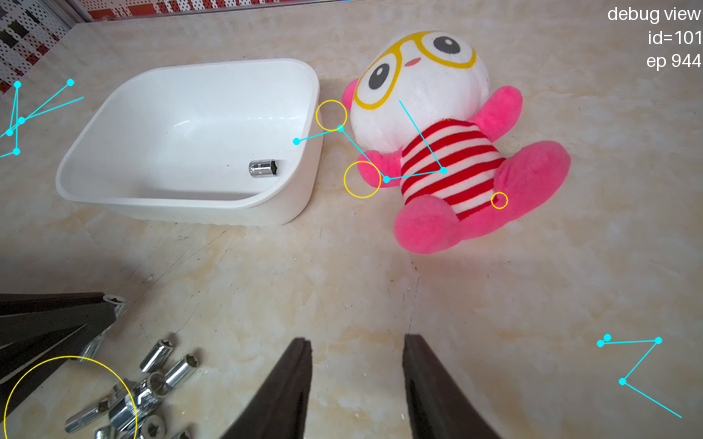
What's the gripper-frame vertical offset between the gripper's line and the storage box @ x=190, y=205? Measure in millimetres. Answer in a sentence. On the wrist cam picture, the storage box @ x=190, y=205 is away from where the fingers aim, vertically, by 8 mm up.
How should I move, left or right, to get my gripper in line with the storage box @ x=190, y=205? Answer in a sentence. To grasp the storage box @ x=190, y=205, the jaws have to slide left.
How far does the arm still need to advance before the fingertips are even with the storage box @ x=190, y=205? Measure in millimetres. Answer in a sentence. Counting only the direction the gripper points, the storage box @ x=190, y=205 is ahead of the jaw tips by 114 mm.
